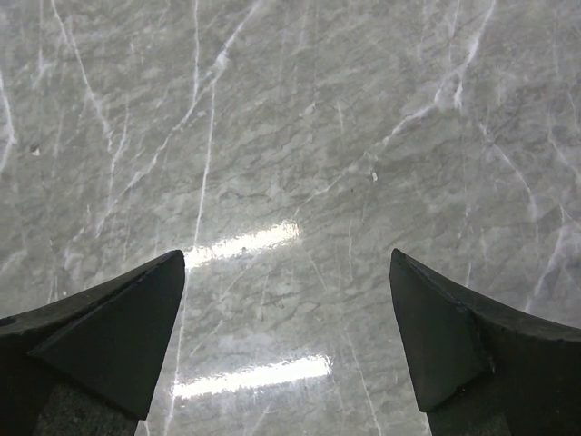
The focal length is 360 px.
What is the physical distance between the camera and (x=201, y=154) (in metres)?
0.337

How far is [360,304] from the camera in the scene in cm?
28.8

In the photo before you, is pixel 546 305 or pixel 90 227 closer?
pixel 546 305

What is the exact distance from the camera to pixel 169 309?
0.434 feet

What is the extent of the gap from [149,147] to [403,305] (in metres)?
0.307

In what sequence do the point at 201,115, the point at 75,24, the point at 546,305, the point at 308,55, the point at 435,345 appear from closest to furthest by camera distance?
the point at 435,345
the point at 546,305
the point at 308,55
the point at 201,115
the point at 75,24

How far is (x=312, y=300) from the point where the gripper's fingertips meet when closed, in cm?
15.9

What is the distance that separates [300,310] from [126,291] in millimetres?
214

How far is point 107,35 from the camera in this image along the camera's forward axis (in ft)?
1.243

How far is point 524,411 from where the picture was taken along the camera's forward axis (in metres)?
0.063

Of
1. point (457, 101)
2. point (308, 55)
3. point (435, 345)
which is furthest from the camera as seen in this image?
point (308, 55)

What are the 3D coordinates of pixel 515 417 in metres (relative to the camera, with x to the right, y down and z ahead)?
(0.041, 0.038, 0.066)

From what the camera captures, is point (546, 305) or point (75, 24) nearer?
point (546, 305)

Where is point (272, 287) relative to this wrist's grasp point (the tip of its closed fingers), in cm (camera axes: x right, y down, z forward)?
(-1.6, 4.3, 15.8)

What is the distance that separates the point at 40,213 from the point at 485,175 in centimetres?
43.5

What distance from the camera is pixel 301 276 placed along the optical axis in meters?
0.302

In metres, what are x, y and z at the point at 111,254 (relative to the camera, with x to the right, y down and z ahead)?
(-0.185, 0.038, 0.352)

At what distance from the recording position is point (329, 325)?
29.3cm

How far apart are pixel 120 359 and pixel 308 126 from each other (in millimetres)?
253

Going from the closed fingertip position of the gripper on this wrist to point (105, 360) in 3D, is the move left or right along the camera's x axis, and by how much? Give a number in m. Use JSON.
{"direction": "left", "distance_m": 0.043}

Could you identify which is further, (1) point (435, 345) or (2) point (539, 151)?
(2) point (539, 151)

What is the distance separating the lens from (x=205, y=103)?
0.341 m

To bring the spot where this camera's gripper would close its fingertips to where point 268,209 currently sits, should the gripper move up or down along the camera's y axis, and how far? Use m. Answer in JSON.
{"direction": "up", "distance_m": 0.024}

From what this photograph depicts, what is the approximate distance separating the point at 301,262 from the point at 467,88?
0.641ft

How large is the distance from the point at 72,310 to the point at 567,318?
303 mm

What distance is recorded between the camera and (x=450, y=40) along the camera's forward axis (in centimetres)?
29.0

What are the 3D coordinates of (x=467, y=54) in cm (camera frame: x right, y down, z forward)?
(13.7, -13.0, 28.6)
